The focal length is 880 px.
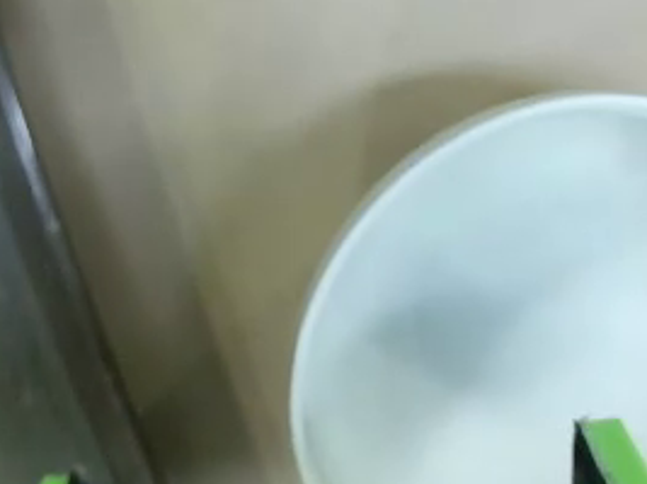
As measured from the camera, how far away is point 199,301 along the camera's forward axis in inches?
7.69

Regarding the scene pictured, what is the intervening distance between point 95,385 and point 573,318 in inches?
4.39

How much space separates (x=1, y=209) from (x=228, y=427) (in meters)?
0.073

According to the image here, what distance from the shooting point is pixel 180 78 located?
0.183m

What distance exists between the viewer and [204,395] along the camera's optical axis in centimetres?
20.1

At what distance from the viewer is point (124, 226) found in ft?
0.615

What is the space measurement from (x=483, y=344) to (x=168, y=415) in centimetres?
7.5

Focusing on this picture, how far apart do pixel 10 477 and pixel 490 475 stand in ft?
0.374

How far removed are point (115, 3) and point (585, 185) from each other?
0.364 feet

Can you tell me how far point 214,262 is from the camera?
194mm

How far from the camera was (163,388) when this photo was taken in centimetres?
19.8

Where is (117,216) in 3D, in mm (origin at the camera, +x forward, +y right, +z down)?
(187, -44, -5)

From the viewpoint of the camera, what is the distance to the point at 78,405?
19.2 cm

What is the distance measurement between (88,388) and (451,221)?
0.089 m

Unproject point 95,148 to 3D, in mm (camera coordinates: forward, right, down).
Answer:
(182, -49, -19)

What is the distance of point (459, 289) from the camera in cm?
19.8

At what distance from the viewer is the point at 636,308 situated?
0.667 ft

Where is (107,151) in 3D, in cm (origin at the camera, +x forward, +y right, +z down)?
(18.3, -4.6, -1.9)
